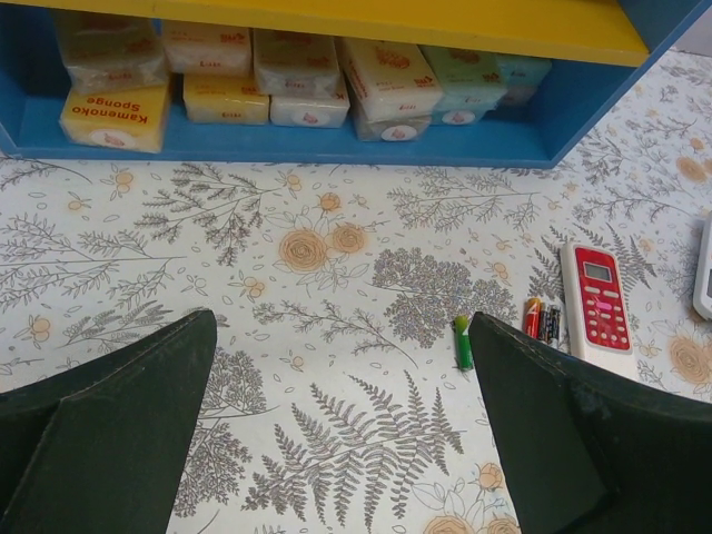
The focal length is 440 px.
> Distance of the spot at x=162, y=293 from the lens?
Approx. 31.9cm
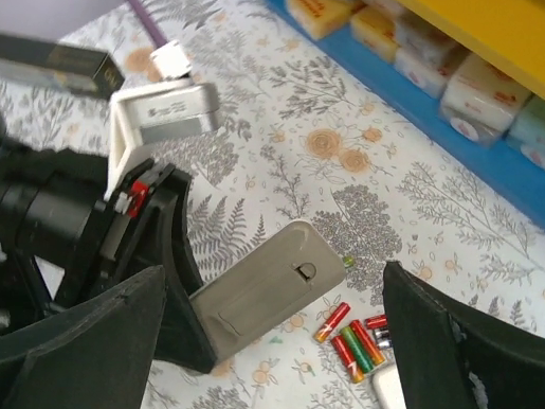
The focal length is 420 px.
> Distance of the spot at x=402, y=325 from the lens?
Approx. 12.5cm
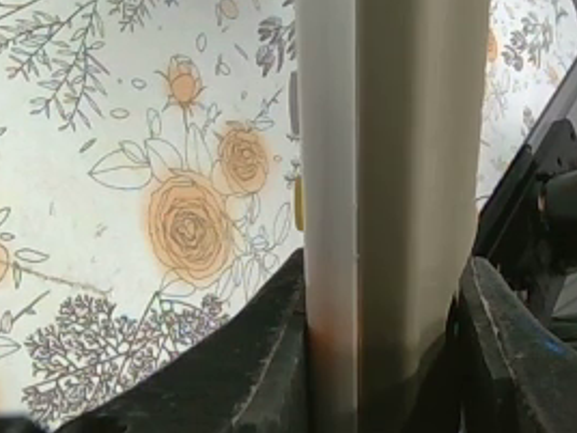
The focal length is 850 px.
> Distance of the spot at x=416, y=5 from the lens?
Approx. 8.0cm
